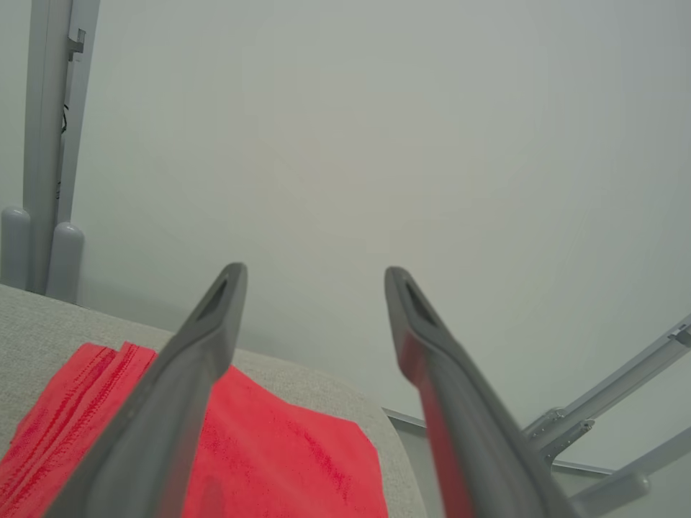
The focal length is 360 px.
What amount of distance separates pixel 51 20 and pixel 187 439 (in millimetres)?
484

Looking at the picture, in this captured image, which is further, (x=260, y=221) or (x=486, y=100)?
(x=260, y=221)

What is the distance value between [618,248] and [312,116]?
1.700ft

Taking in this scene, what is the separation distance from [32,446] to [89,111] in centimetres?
38.5

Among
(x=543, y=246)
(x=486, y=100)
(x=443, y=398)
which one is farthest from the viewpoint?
(x=543, y=246)

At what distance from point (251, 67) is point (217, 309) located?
1.253 feet

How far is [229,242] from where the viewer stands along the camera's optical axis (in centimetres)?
51.0

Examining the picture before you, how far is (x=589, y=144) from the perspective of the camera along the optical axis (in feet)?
1.55

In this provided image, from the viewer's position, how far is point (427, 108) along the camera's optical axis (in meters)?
0.43

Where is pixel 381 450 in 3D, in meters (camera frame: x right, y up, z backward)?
(0.030, -0.165, -0.305)

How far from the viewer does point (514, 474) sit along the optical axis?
0.06 meters

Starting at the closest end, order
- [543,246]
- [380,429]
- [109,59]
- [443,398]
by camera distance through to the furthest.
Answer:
[443,398]
[380,429]
[109,59]
[543,246]

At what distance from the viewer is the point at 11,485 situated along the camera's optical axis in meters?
0.14

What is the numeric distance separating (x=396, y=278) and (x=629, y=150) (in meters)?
0.55

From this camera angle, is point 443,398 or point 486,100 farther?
point 486,100

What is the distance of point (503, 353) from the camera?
0.71 meters

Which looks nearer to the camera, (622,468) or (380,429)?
(380,429)

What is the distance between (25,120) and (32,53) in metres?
0.08

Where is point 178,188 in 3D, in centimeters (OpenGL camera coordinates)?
(-22.4, 9.4, -45.3)

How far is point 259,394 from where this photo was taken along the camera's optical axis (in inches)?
10.09

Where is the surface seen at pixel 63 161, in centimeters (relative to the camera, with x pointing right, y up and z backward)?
(-36.1, 12.5, -41.6)

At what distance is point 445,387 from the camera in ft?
0.24

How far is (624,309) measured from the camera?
2.176ft
